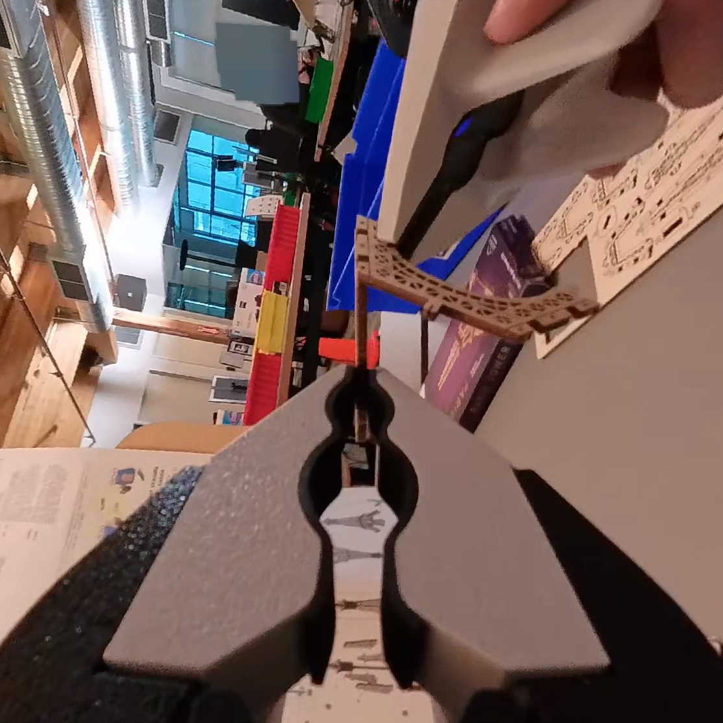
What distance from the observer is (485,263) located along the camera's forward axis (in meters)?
0.404

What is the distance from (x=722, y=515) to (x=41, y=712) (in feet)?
0.711

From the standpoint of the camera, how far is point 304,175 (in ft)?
12.633

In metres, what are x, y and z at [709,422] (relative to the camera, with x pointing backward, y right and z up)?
(-0.203, 0.137, -0.025)

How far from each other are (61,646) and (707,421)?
0.226 metres

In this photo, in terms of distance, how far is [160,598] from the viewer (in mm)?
69

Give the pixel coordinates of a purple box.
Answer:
[483, 336]

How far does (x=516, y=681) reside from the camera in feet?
0.192

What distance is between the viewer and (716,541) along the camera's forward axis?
0.187 m

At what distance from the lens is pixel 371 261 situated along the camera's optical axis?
142 mm

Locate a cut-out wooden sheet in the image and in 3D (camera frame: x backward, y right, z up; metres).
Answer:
(678, 182), at (-0.249, 0.144, 0.079)

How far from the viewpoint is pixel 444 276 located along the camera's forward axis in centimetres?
52.8

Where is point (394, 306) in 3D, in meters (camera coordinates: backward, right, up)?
(-0.584, 0.038, 0.056)

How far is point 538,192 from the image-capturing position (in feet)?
1.257

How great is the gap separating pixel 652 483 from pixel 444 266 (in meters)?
0.323
